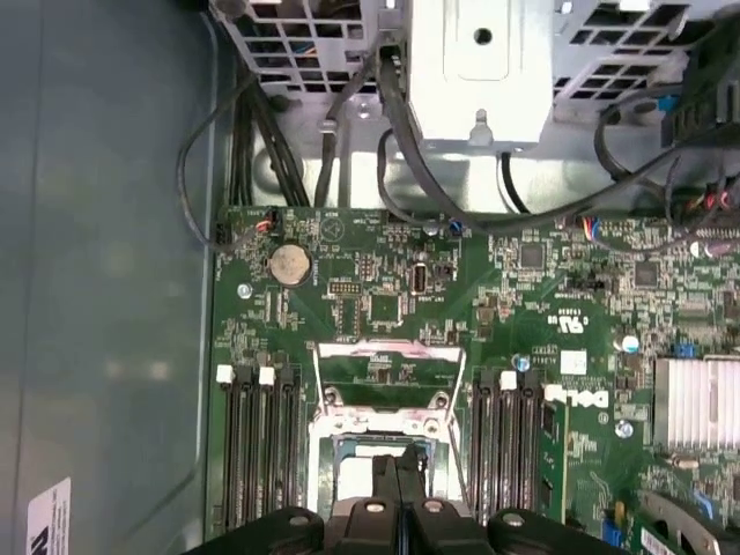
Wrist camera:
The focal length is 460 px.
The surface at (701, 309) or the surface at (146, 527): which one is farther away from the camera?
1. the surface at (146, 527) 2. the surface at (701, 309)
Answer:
2.
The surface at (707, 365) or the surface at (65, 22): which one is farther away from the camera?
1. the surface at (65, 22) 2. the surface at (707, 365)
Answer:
2.
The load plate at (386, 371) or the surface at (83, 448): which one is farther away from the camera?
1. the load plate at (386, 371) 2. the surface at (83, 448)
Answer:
1.
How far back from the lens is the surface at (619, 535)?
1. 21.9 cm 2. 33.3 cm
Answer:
1.
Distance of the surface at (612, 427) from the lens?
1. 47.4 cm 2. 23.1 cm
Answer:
2.
